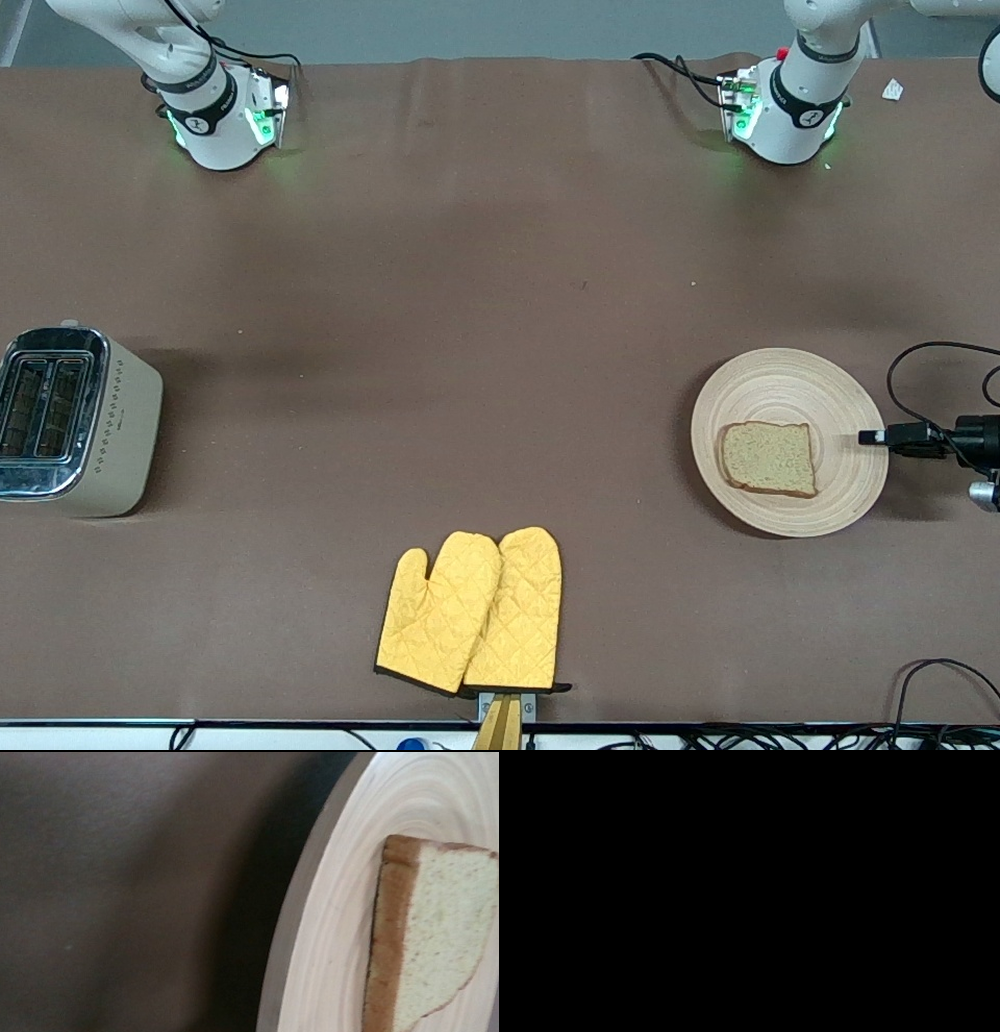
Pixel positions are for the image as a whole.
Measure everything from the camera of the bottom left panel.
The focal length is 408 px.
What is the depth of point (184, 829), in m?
0.14
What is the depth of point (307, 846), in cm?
12.7
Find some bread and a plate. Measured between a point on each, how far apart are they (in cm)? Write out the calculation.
Bread: at (435, 939), depth ≈ 23.8 cm
Plate: at (320, 950), depth ≈ 17.1 cm
Offset in the image plane ≈ 7.1 cm
Depth offset = 23.8 - 17.1 = 6.7 cm
Distance = sqrt(offset in the image plane^2 + depth offset^2) = sqrt(7.1^2 + 6.7^2) = 9.8 cm
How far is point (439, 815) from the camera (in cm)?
23.7
